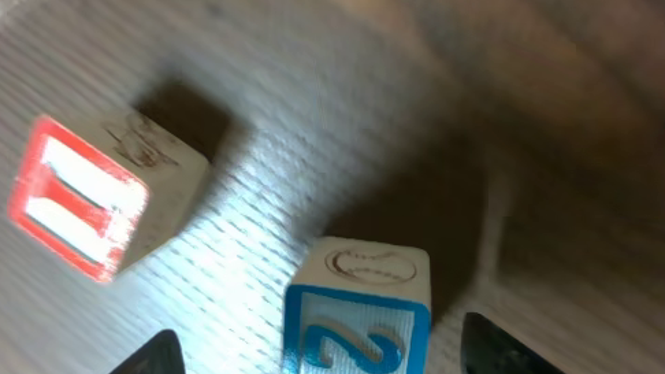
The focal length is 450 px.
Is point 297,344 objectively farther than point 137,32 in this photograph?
No

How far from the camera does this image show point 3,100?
0.429 feet

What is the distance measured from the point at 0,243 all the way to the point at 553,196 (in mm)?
170

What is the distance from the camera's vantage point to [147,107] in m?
0.122

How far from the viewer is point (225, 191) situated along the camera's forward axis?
0.123m

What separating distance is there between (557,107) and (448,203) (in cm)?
3.2

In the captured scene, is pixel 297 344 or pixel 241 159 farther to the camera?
pixel 241 159

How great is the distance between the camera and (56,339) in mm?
149

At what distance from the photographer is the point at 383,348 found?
0.285 feet

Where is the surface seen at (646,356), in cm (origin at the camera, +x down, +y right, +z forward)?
(4.2, 7.7, 11.1)

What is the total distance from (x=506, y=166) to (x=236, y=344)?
3.65 inches

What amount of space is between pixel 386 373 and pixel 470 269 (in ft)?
0.130

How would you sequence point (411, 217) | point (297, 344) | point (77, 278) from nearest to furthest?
point (297, 344)
point (411, 217)
point (77, 278)

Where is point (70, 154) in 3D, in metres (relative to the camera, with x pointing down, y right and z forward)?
(-0.007, -0.058, 0.095)

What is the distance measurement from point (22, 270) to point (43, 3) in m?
0.087

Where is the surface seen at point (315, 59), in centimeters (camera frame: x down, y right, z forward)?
(-3.1, -0.4, 11.0)

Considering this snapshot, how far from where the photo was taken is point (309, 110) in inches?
4.46

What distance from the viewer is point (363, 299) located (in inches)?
3.38

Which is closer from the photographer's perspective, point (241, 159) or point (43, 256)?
point (241, 159)

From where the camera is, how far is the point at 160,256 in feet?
0.435

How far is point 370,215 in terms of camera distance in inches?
4.59

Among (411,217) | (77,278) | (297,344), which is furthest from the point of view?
(77,278)
